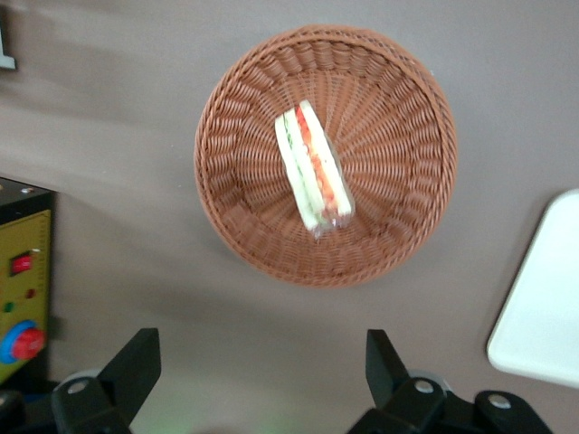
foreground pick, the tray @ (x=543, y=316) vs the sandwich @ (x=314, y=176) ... The sandwich.
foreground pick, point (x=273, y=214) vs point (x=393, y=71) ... Point (x=393, y=71).
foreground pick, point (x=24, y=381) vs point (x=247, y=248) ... Point (x=247, y=248).
